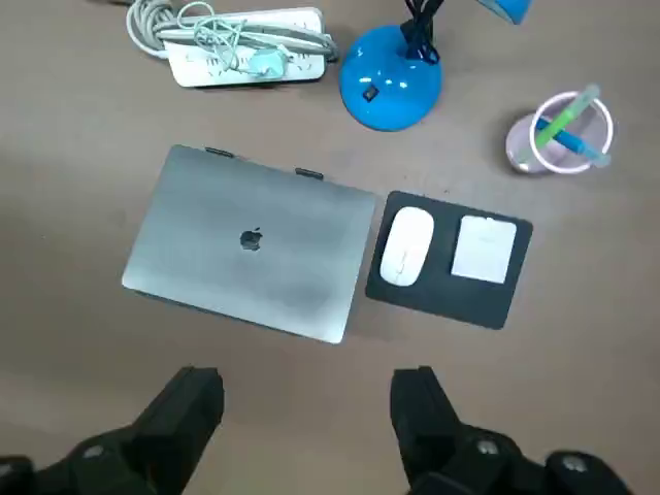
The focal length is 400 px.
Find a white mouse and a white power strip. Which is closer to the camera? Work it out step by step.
White mouse: at (405, 244), depth ≈ 55.2 cm
White power strip: at (242, 52), depth ≈ 49.2 cm
Comparison: 49.2 < 55.2
Closer: white power strip
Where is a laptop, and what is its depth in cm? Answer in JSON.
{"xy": [254, 242], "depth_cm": 53.9}
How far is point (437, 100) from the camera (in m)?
0.545
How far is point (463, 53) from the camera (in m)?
0.533
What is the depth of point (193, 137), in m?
0.589
